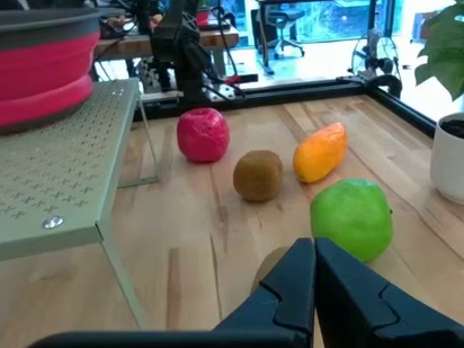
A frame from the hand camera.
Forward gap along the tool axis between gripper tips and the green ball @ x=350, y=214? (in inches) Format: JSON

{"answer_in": 7.4}

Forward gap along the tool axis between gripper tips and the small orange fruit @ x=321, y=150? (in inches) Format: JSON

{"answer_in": 14.2}

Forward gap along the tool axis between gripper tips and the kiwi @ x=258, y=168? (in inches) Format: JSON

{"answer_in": 12.2}

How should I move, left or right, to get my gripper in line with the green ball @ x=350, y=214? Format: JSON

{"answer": "right"}

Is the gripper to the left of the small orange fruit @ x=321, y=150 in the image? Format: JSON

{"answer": true}

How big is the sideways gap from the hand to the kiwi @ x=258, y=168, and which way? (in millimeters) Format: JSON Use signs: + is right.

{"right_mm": -41}

